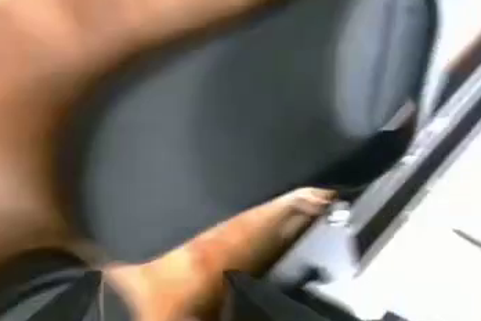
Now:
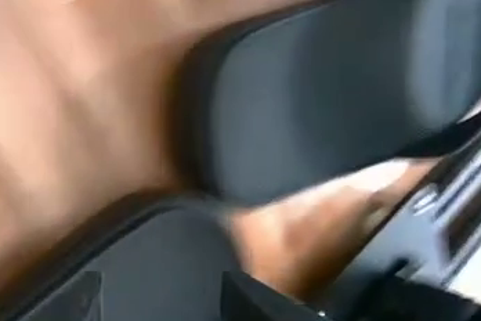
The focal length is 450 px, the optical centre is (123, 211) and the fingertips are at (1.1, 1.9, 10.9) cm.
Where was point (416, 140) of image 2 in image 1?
[337, 155]
